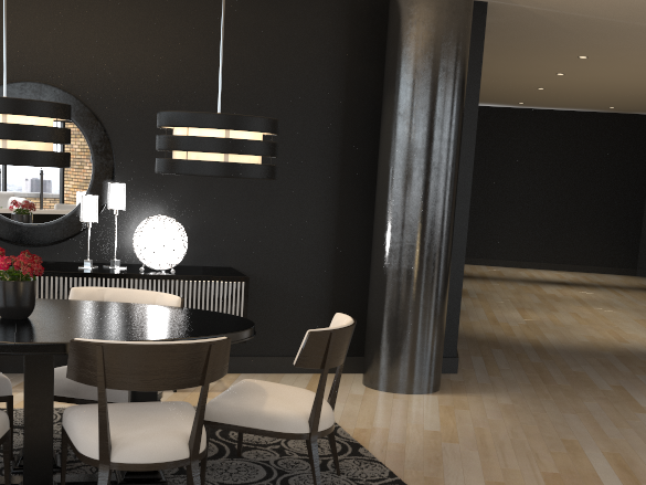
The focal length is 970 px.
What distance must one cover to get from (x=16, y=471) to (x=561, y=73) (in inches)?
349

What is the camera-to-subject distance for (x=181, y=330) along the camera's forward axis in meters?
4.10

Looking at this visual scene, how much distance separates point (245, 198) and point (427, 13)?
1.72 m

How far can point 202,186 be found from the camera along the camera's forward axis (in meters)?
6.79

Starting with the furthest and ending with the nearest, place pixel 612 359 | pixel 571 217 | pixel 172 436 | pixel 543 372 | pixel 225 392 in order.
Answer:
pixel 571 217 → pixel 612 359 → pixel 543 372 → pixel 225 392 → pixel 172 436

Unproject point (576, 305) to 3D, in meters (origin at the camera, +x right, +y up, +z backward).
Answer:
(3.19, -0.80, -12.31)

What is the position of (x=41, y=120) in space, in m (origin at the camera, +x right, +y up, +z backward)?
(-1.15, 0.49, -4.03)

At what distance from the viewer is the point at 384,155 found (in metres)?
6.65

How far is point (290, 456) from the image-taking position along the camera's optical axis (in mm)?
4907

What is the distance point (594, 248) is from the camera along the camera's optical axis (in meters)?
17.1

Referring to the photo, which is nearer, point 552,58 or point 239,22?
point 239,22

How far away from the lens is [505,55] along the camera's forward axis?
10.3 metres

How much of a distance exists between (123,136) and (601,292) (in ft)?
30.4

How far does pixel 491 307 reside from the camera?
1157 cm

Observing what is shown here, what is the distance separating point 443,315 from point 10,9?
136 inches

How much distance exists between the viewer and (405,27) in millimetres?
6510

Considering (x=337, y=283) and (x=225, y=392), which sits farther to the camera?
(x=337, y=283)

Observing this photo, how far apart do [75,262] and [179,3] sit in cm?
185

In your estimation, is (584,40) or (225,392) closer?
(225,392)

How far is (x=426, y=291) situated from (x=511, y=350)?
2365 millimetres

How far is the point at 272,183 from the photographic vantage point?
6928mm

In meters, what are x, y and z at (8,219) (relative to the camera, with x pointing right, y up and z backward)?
(-2.07, 0.15, -6.42)

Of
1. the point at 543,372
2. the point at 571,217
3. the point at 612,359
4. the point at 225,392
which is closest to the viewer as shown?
the point at 225,392
